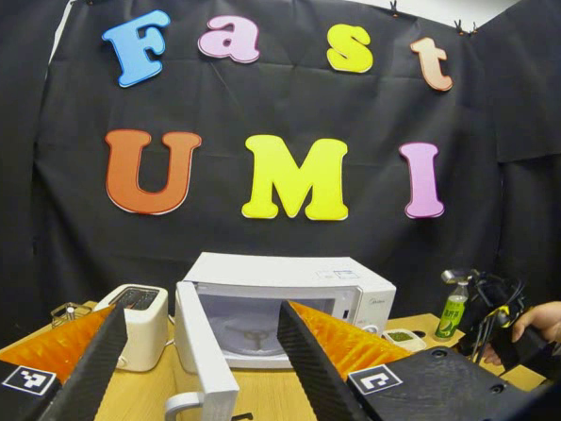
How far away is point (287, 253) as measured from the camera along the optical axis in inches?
35.98

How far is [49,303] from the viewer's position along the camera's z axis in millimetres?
818

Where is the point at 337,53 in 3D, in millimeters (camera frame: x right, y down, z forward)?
(243, -638, 966)

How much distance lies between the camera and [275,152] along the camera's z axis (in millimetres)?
920

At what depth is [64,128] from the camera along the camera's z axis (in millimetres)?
797

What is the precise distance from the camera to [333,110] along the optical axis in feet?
3.123

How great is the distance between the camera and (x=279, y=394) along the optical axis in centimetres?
47.6

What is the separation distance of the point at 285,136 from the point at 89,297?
919 mm

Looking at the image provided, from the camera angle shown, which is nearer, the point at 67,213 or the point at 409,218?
the point at 67,213

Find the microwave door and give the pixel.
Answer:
(204,378)

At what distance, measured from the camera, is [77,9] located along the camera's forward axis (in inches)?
29.99

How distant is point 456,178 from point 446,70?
517mm

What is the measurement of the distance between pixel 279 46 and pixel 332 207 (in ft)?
2.175

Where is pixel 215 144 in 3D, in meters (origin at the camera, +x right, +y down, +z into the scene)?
(-0.198, -0.230, 0.895)

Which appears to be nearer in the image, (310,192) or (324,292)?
(324,292)

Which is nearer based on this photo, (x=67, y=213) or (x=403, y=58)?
(x=67, y=213)

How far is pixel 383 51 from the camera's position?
38.90 inches

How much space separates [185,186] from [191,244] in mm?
205
